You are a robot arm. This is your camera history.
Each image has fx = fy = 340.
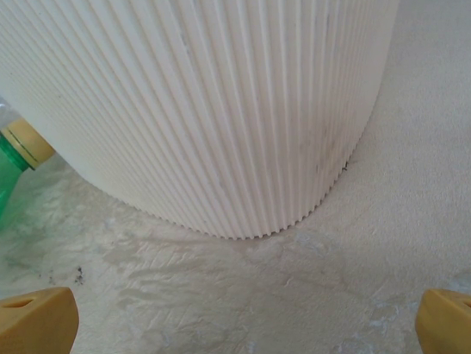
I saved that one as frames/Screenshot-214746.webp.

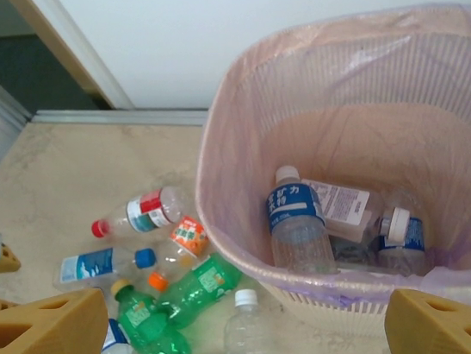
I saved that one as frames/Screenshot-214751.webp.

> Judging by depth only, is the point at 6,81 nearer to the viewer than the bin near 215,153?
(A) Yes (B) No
B
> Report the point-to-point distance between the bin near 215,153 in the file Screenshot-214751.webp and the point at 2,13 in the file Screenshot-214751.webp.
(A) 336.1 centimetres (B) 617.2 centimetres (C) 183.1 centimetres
A
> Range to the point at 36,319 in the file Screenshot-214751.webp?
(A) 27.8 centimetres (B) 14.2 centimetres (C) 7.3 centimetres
C
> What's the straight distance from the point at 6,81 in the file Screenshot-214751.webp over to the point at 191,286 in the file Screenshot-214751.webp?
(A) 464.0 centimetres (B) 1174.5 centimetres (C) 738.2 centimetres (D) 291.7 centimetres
D
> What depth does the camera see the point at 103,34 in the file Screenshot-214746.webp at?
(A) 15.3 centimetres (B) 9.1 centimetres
B
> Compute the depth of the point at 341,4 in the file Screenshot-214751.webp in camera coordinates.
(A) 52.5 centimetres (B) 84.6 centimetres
A
